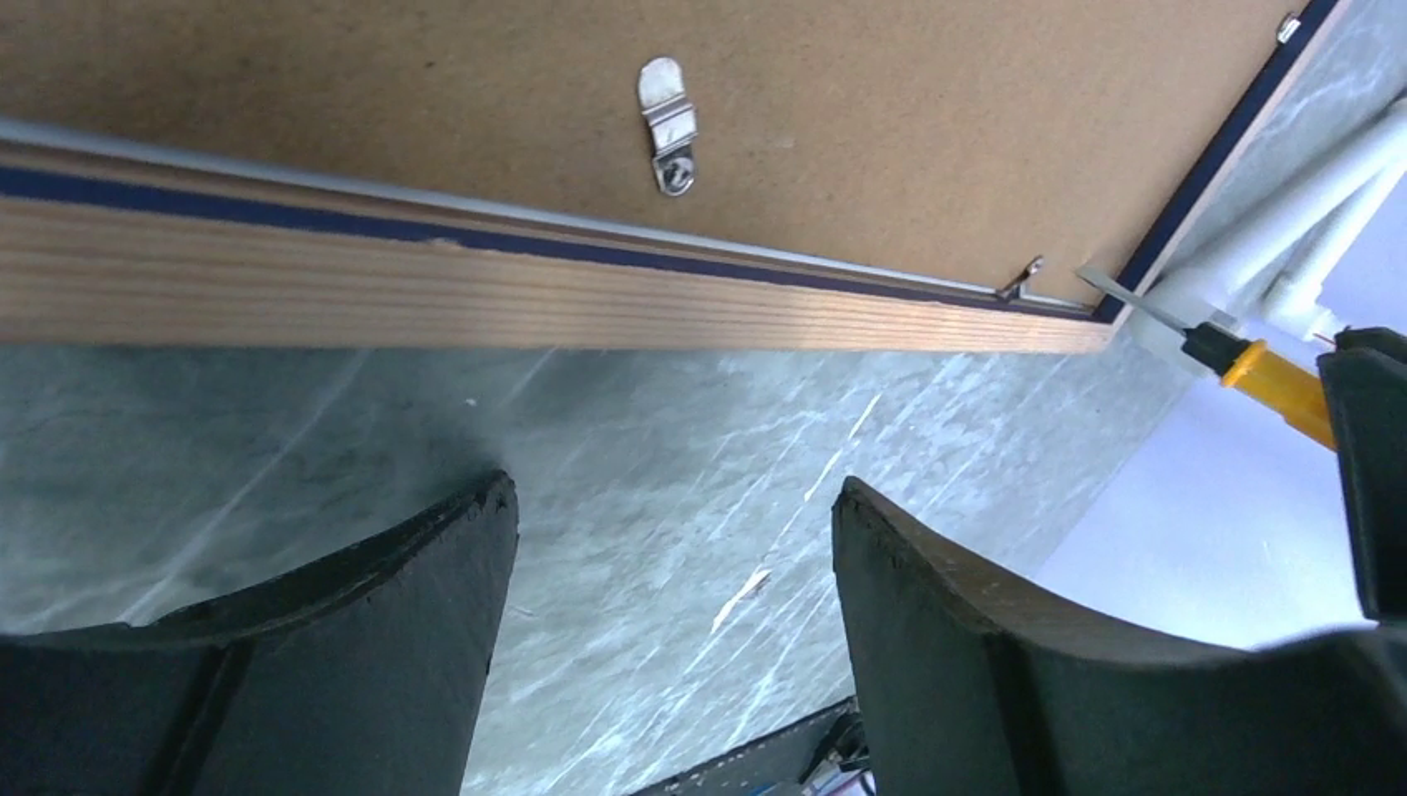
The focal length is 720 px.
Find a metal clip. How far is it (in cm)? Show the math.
Position in the image: (666, 108)
Opposite edges: (657, 58), (684, 191)
Apparent span = √((684 - 657)² + (191 - 58)²) = 136 px
True span ≈ 2.2 cm
Distance from the camera = focal length · true span / apparent span = 720 · 2.2 / 136 = 11.6 cm
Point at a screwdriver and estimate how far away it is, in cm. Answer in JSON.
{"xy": [1253, 368], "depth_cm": 23.7}
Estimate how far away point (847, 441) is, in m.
0.25
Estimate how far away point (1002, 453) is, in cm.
38.6
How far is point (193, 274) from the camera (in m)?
0.07
